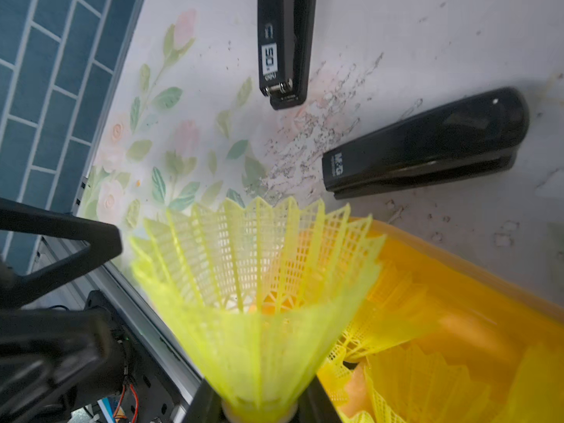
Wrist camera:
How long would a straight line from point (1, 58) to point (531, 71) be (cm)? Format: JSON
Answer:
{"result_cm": 56.7}
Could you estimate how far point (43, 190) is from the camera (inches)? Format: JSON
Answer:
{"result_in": 16.2}
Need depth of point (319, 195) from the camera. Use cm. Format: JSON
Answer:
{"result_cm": 21.9}
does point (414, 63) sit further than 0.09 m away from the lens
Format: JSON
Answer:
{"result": true}
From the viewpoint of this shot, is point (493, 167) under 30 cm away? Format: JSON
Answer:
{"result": true}
